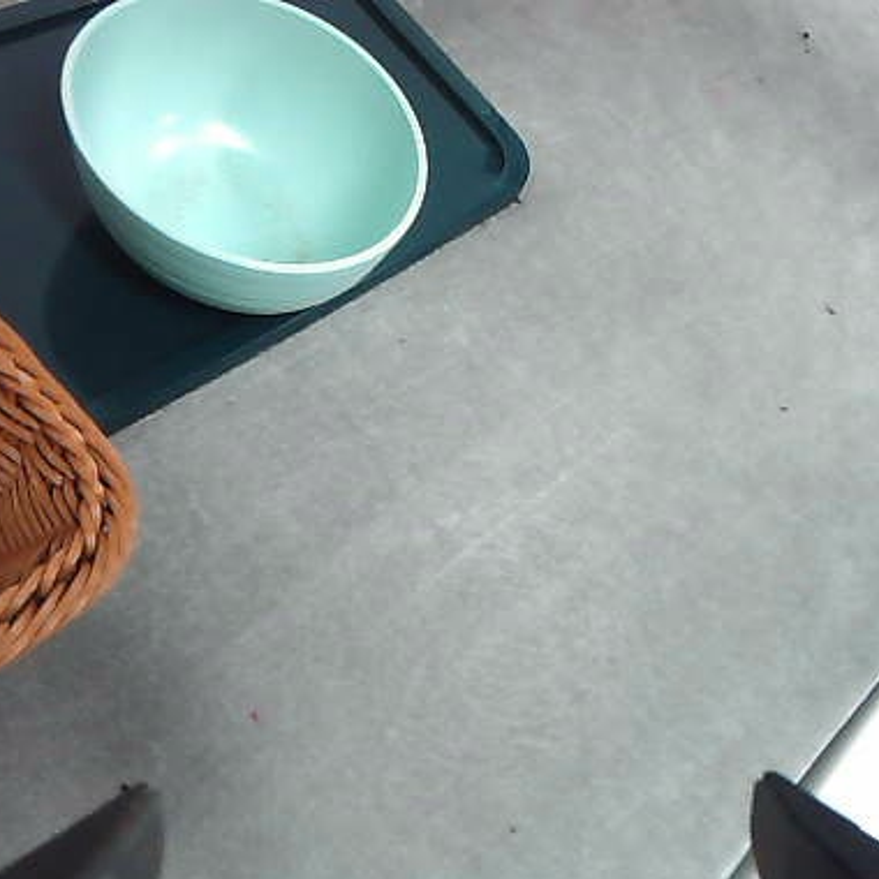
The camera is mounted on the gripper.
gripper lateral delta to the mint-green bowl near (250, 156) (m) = left 0.083
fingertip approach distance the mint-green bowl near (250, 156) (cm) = 33.2
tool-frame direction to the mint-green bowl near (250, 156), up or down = up
